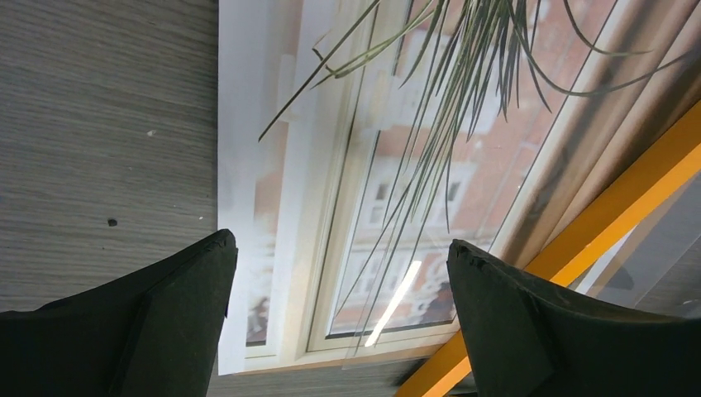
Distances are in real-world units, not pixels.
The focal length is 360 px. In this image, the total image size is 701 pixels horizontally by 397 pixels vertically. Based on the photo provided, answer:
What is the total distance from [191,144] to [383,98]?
0.09 meters

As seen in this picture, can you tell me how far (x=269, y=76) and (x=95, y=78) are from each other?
0.06 meters

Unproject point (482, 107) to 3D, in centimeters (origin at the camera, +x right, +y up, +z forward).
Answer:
(6.6, 4.6, 17.7)

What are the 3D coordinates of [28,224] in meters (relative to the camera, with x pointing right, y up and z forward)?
(-0.136, -0.011, 0.149)

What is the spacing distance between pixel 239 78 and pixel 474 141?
120mm

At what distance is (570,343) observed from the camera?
0.217ft

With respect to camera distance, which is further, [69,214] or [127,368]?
[69,214]

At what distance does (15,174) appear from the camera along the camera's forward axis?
0.14m

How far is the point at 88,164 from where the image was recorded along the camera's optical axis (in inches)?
5.60

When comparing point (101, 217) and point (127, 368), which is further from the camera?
point (101, 217)

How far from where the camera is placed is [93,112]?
0.13 meters

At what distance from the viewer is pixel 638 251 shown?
297 millimetres

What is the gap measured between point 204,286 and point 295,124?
3.11 inches

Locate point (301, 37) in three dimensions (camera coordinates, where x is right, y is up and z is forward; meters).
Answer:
(-0.019, 0.063, 0.138)

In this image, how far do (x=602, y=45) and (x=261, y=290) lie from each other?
0.22 metres

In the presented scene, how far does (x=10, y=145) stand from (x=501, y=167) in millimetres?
223

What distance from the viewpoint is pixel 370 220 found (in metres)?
0.20

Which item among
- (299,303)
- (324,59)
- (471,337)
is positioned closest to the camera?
(471,337)

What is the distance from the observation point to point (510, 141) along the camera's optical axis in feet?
0.64

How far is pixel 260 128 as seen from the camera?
154mm

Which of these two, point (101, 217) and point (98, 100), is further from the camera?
point (101, 217)

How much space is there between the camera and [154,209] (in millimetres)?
161

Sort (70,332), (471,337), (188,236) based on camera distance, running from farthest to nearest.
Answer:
(188,236)
(471,337)
(70,332)
